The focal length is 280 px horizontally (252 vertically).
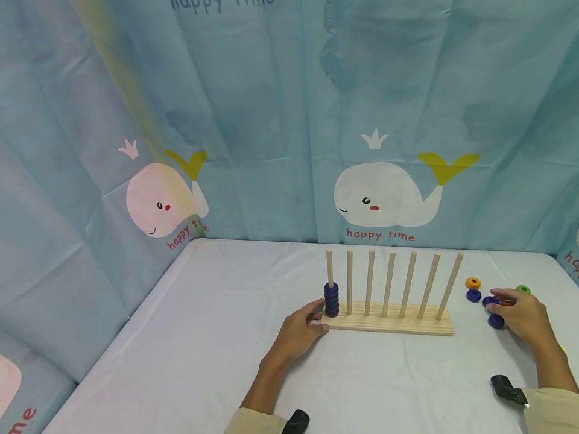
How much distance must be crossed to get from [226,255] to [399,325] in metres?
0.48

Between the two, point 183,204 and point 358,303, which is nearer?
point 358,303

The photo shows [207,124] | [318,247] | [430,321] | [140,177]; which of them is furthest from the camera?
[318,247]

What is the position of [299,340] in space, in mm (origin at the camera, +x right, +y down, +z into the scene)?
(18, 242, 492)

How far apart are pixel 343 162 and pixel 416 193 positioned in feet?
0.62

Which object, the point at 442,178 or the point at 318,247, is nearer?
the point at 442,178

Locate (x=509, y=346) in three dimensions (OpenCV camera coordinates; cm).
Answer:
(41.9, 27.4, 50.2)

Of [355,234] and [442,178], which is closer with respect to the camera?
[442,178]

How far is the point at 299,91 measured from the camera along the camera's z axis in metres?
0.55

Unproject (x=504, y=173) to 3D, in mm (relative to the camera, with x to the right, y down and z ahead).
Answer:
(464, -105, 569)

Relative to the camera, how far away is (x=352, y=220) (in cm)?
73.4

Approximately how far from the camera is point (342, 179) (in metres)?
0.66

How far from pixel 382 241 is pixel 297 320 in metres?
0.37

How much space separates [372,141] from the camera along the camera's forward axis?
0.58 meters

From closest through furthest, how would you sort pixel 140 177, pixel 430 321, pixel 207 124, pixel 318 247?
pixel 430 321, pixel 207 124, pixel 140 177, pixel 318 247

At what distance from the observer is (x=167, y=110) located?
622 millimetres

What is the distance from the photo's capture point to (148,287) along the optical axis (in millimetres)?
718

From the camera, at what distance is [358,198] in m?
0.68

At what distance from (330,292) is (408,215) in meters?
0.31

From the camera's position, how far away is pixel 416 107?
0.52 metres

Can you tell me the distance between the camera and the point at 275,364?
449 millimetres

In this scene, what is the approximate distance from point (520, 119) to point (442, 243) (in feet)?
1.19

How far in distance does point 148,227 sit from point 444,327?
720 mm
